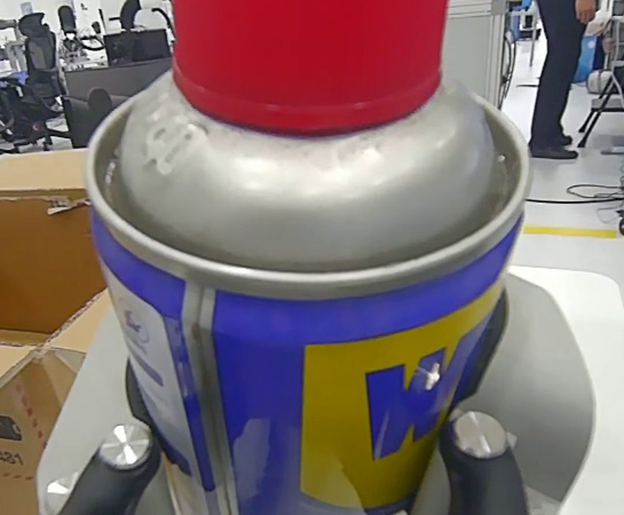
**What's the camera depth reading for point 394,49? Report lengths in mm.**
65

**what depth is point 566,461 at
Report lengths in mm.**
88

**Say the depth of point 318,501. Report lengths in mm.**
88

